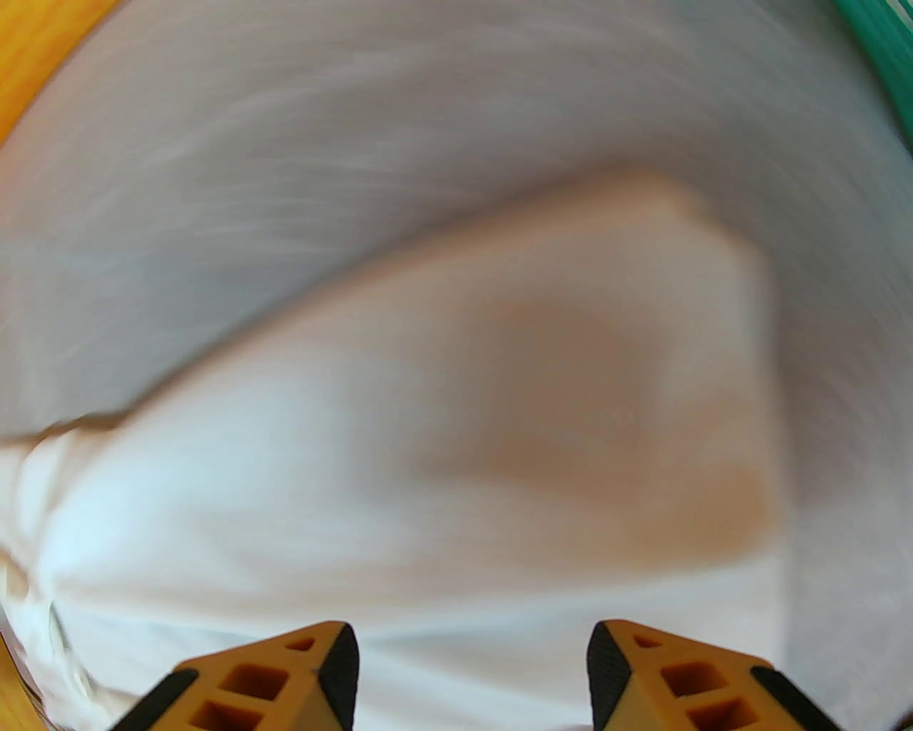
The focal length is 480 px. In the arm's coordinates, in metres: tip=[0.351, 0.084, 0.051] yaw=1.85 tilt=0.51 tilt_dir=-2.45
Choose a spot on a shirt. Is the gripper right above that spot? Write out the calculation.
Shirt: at (428, 464)
Where the gripper would land: (504, 556)
Gap right in the image ≈ -0.022 m
Gap up in the image ≈ 0.027 m
Image right, in the arm's axes = (cos(yaw), sin(yaw)) = (cos(1.85), sin(1.85)) = (-0.276, 0.961)
Image up, in the arm's axes = (-sin(yaw), cos(yaw)) = (-0.961, -0.276)
Move = gap right * image right + gap up * image up = -0.022 * (-0.276, 0.961) + 0.027 * (-0.961, -0.276) = (-0.020, -0.029) m
Goal = tip + move = (0.351, 0.084) + (-0.020, -0.029) = (0.331, 0.055) m
Distance to move = sqrt((-0.020)^2 + (-0.029)^2) = 0.035 m
Lined up (within 0.02 m)? 0.035 >= 0.02, so no
